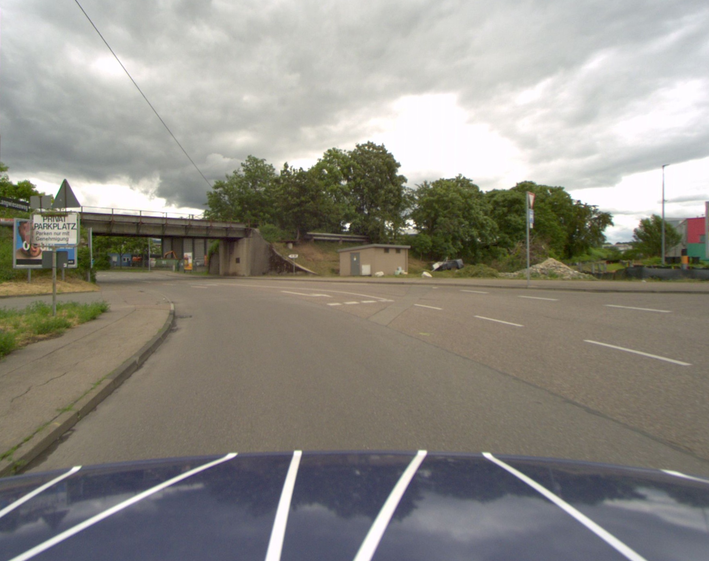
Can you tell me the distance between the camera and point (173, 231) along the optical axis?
3462 cm

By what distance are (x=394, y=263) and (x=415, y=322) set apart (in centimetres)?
2887

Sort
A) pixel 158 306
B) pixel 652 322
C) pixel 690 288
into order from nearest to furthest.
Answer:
pixel 652 322 < pixel 158 306 < pixel 690 288

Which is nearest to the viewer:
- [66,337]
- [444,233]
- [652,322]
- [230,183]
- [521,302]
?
[66,337]

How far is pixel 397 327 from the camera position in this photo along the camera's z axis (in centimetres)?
913

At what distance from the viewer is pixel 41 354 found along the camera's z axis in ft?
19.3

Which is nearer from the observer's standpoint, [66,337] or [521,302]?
[66,337]

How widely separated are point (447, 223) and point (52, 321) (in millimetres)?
55118

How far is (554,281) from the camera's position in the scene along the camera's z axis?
21560 millimetres

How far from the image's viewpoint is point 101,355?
238 inches

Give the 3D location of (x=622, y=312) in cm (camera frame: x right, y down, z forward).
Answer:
(682, 80, 1082)

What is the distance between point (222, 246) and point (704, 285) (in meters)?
40.8

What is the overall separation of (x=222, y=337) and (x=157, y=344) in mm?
1559

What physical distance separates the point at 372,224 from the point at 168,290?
33160mm

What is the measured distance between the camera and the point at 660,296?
15042 mm

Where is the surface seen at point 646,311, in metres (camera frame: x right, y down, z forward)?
(7.52, 0.77, 11.07)

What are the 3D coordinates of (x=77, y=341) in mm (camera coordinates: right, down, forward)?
(-5833, 1300, 6997)

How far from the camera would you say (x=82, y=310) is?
32.7 ft

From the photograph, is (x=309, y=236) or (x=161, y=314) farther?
(x=309, y=236)

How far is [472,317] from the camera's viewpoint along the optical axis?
10.3m

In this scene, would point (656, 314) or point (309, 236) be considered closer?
point (656, 314)

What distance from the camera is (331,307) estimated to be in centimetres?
1288

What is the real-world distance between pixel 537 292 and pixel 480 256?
51.4 meters
